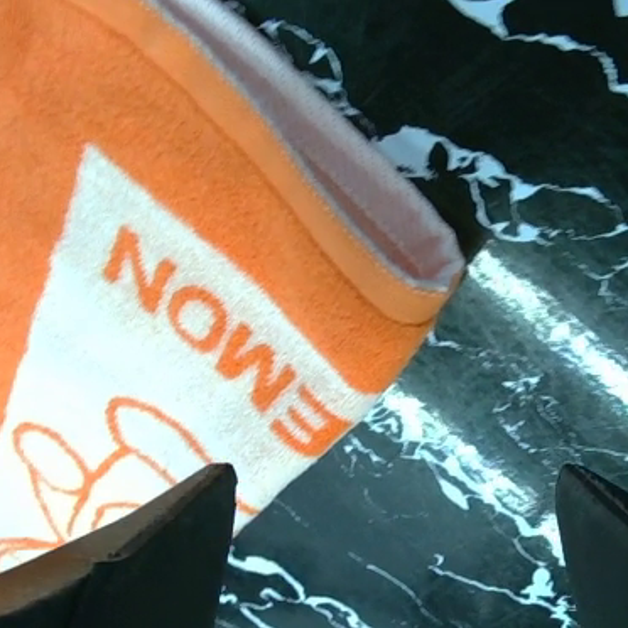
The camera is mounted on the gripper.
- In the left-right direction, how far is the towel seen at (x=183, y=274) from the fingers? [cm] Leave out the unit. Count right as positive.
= -7
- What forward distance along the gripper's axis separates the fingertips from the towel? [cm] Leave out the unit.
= 10
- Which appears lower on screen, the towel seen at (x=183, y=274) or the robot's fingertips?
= the robot's fingertips
